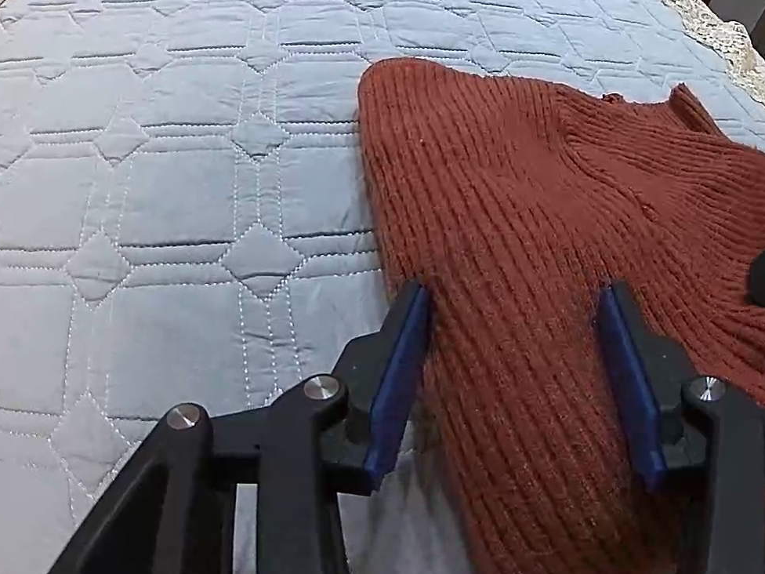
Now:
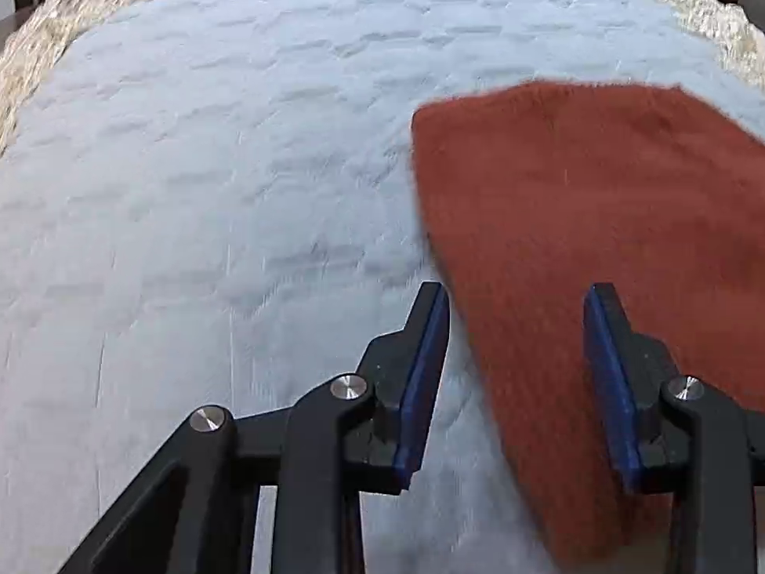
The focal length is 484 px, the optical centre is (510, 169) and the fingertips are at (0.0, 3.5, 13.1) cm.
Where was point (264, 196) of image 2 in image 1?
[274, 152]
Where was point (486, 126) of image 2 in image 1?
[517, 106]
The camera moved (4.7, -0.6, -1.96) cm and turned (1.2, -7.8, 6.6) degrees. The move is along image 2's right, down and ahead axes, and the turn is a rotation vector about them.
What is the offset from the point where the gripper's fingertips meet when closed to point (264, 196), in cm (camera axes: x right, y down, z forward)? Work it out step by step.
Same point in image 1: (274, 152)
Lens distortion: too large to triangulate
Depth ≈ 20.3 cm
Right of the camera ≈ -11.4 cm
Down from the camera ≈ 1.3 cm
Offset = (right, down, depth) − fingertips = (-11.4, 1.3, 20.3) − (0.0, 3.5, 13.1) = (-11.4, -2.2, 7.2) cm
Between the fingers? no
